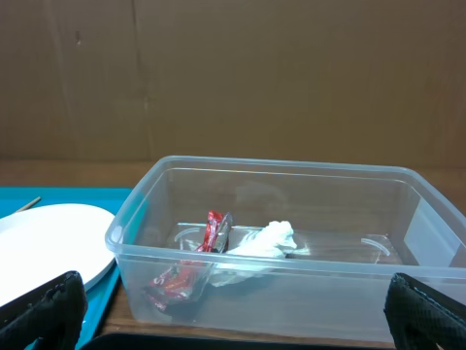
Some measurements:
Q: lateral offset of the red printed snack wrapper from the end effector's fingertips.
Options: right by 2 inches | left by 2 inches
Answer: left by 2 inches
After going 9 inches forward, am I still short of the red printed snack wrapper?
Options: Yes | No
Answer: No
